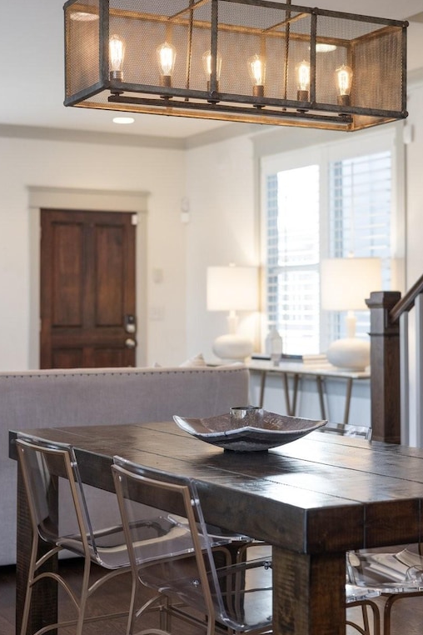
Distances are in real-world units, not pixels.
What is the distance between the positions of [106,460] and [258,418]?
0.56 metres

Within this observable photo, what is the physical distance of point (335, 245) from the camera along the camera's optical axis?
7511 mm

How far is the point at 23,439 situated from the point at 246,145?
566 centimetres

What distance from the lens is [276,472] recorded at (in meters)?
2.61

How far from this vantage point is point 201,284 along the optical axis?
9.36 meters

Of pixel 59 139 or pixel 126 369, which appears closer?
pixel 126 369

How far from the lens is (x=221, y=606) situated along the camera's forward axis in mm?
2429

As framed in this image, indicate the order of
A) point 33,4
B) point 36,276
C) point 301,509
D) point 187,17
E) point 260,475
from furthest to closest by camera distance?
point 36,276
point 33,4
point 187,17
point 260,475
point 301,509

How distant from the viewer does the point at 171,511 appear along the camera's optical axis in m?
2.44

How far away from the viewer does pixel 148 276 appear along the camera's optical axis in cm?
948

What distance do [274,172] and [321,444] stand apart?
17.3 feet

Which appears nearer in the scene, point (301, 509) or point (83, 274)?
point (301, 509)

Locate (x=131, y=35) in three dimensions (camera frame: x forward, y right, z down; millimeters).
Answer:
(3245, -264, -927)

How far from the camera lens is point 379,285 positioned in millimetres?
6641

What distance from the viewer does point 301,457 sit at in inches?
115

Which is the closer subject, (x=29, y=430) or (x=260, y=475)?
(x=260, y=475)

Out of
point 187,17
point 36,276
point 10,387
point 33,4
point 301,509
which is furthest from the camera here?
point 36,276

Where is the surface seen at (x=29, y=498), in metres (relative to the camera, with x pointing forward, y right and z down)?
(3.21, -0.59, 0.59)

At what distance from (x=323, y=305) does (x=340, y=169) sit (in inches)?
47.7

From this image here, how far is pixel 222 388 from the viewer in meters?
4.88

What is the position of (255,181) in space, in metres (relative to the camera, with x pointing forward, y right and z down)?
(8.39, 0.37, -1.15)

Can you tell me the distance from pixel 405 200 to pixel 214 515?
466 centimetres

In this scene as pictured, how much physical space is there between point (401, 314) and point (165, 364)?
4.72 m
